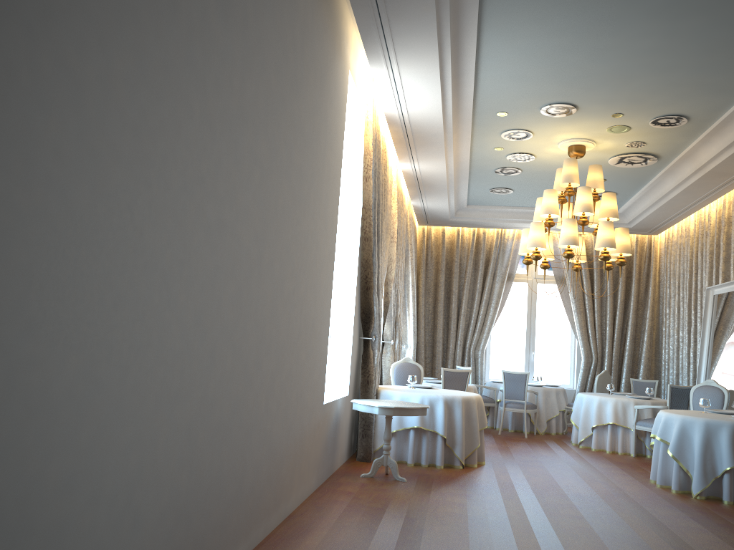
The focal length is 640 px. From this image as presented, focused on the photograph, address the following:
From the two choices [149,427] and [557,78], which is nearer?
[149,427]

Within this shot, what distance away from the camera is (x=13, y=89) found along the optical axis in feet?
5.62

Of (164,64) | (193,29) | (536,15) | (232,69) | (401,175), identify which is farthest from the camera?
(401,175)

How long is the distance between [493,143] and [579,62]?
8.67 feet

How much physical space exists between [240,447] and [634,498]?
4.59 meters

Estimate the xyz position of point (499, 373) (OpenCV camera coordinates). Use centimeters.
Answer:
(417, 309, 1994)

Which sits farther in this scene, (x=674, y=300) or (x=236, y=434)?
(x=674, y=300)

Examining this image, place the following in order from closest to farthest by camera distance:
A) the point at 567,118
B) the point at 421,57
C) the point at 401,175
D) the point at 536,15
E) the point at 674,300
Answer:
1. the point at 536,15
2. the point at 421,57
3. the point at 567,118
4. the point at 401,175
5. the point at 674,300

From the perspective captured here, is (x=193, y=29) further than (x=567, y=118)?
No

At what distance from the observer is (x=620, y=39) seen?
5882 mm

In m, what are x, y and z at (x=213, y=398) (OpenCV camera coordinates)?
(-0.78, 0.63, 3.25)

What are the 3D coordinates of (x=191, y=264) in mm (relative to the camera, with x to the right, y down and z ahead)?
(-798, -47, 2896)

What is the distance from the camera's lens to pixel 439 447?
7384 mm

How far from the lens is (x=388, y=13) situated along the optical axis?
5223 millimetres

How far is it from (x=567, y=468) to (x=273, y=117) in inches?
241

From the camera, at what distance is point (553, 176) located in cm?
1041

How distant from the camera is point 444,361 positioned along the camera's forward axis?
13.6m

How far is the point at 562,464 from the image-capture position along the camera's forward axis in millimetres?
8237

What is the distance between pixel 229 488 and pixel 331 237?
286 centimetres

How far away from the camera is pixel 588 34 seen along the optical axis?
583cm

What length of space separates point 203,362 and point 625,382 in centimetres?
1155

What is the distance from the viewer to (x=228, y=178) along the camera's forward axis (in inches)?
129

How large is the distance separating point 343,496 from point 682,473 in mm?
3853
